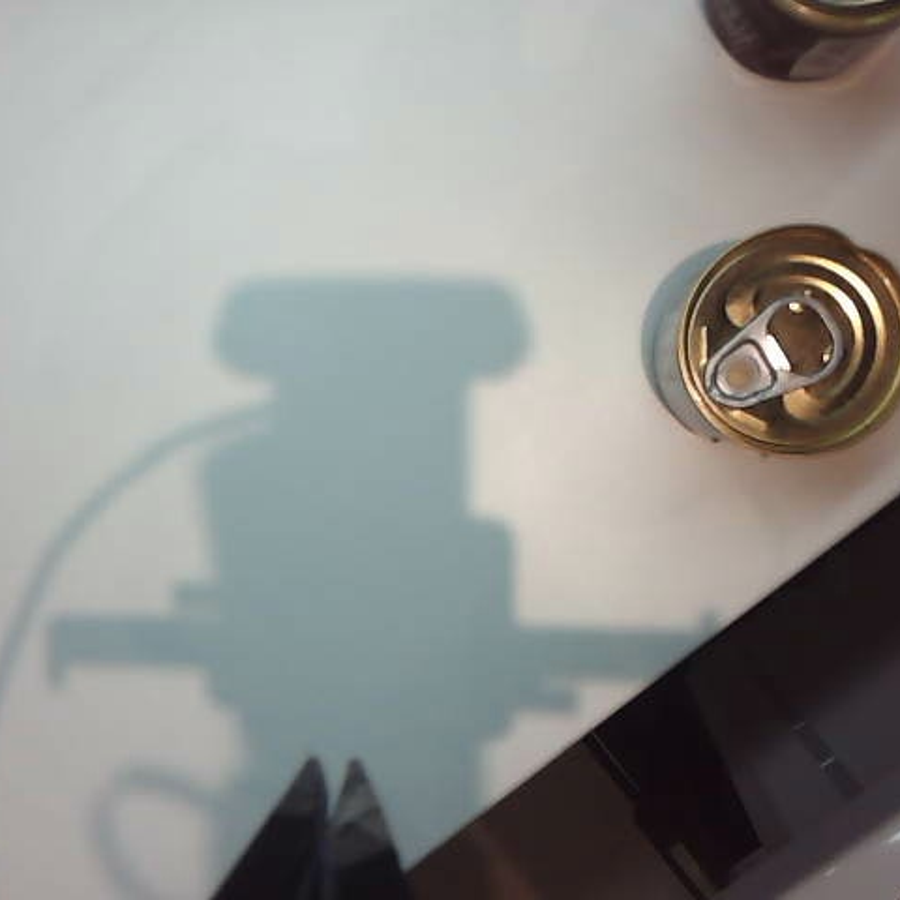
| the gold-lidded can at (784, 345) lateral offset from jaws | 9.6 centimeters to the right |
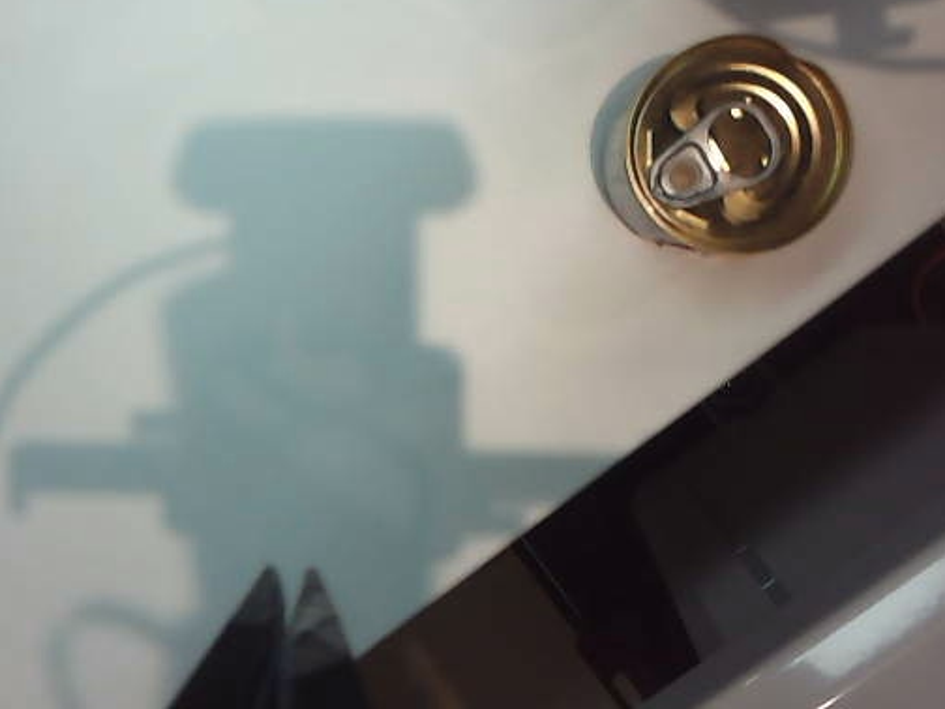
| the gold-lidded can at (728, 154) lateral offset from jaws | 9.8 centimeters to the right |
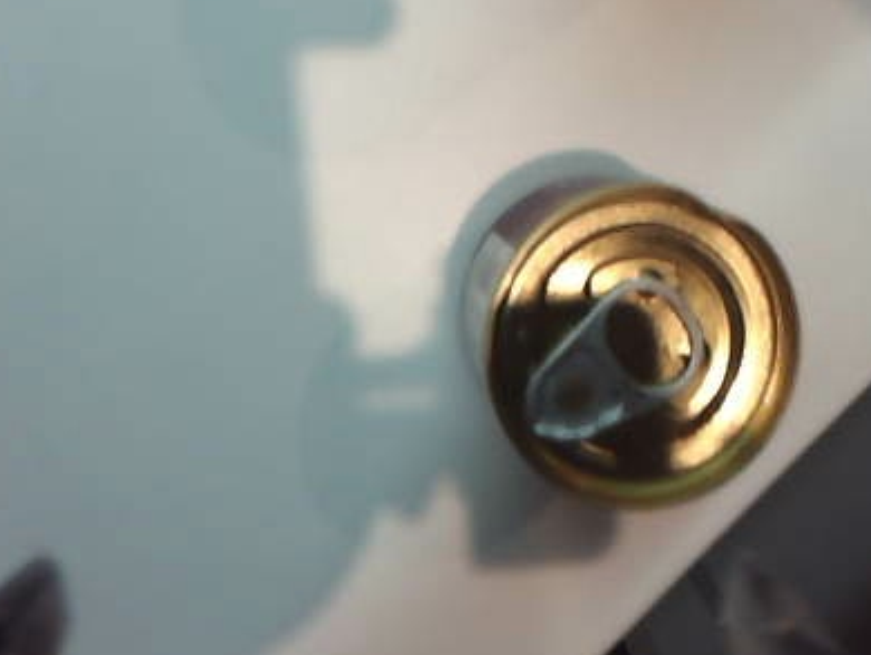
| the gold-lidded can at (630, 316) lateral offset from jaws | 3.2 centimeters to the right |
